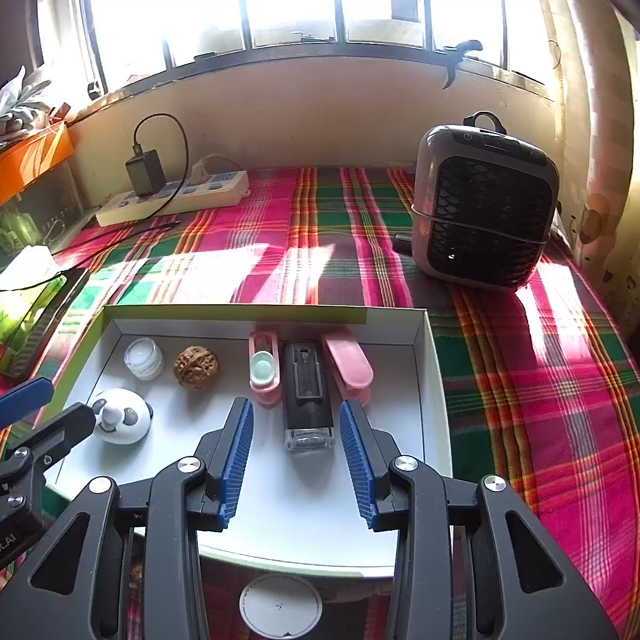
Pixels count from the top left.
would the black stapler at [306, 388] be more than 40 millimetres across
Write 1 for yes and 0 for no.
0
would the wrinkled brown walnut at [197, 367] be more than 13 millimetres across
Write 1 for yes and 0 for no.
1
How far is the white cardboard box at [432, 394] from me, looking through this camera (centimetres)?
14.9
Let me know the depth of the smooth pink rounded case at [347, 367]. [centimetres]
16.5
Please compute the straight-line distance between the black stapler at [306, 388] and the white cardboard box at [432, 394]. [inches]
2.7
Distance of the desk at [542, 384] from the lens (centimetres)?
16.4
